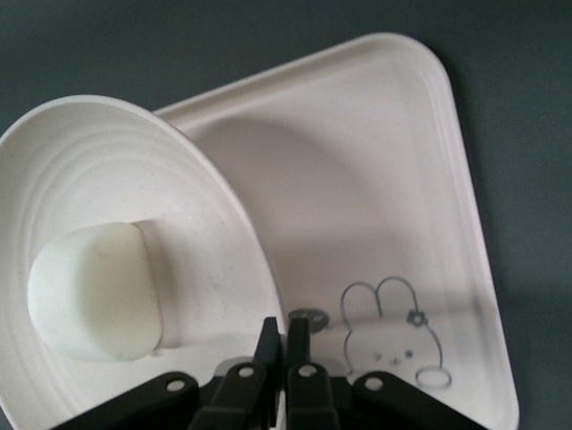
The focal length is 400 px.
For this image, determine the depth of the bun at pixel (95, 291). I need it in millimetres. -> 183
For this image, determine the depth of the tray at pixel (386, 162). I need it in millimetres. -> 211
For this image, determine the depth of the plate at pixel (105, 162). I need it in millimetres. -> 175
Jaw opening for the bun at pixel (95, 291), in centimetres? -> 5.6
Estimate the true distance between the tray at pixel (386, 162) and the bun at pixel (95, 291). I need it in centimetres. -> 15.4
